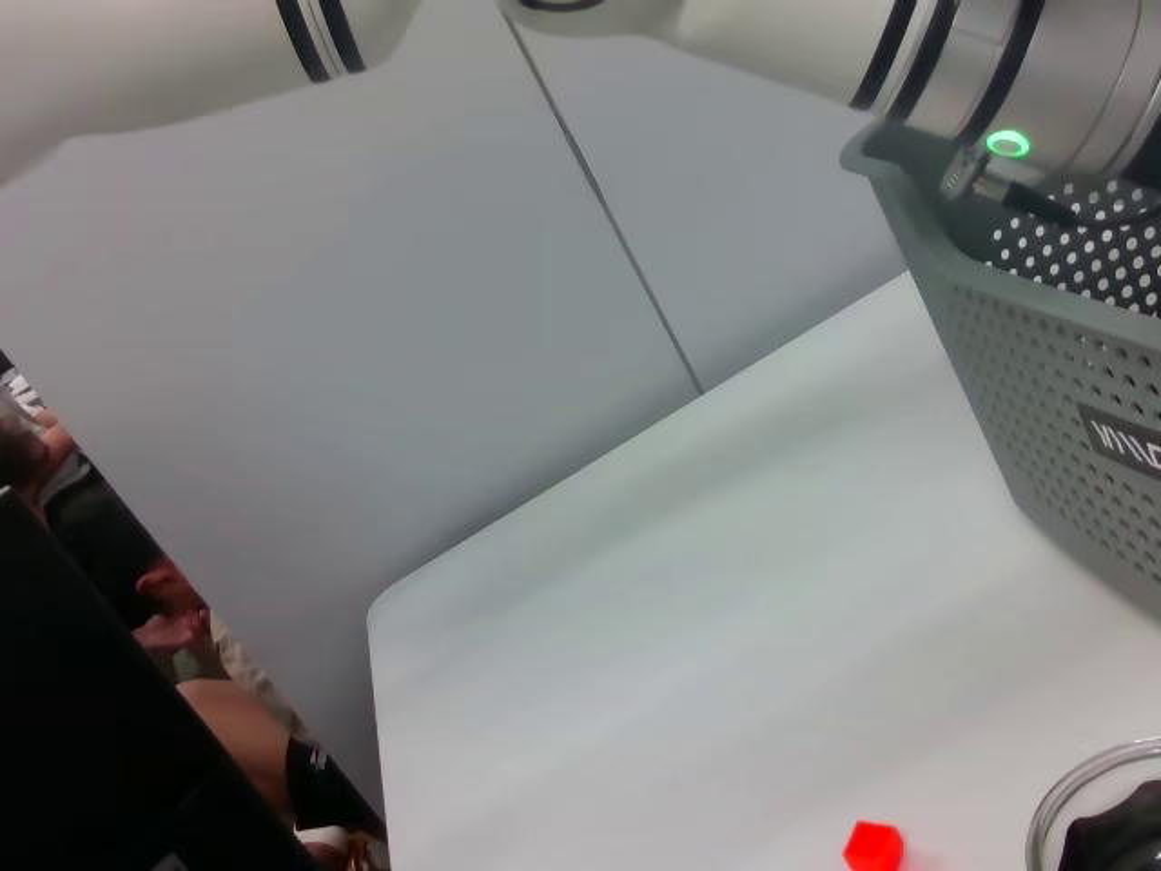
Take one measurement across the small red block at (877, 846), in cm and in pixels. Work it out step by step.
Physical size ≈ 1.9 cm
Edge pixels: (848, 846), (902, 846)
Size in the image = 902 - 848 = 54 px
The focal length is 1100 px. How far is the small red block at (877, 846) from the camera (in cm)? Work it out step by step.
Depth = focal length × physical size / size in the image = 1100 × 1.9 / 54 = 38.7 cm
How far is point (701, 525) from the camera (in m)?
0.660
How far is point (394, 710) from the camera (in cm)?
66.2
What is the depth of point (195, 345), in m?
0.734
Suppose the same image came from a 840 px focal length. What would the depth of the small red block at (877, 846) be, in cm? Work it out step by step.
Depth = focal length × physical size / size in the image = 840 × 1.9 / 54 = 29.6 cm
